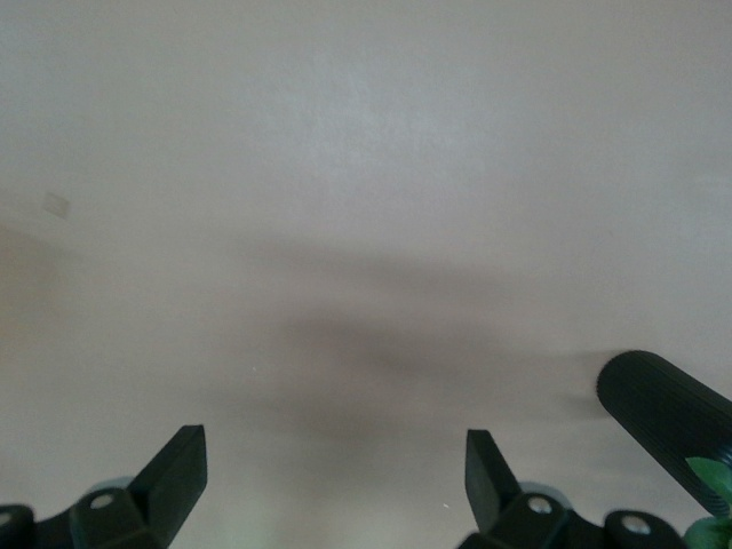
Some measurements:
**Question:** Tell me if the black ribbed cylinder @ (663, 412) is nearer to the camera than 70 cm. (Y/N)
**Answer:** Y

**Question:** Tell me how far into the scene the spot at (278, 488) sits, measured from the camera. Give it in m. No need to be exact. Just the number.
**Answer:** 0.60

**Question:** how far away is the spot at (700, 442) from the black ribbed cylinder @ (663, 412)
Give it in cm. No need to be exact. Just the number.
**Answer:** 5

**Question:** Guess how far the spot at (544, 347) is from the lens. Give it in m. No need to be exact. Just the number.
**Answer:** 0.56

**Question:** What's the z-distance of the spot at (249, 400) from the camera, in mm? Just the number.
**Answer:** 574

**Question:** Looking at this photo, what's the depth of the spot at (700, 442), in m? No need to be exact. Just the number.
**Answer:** 0.40

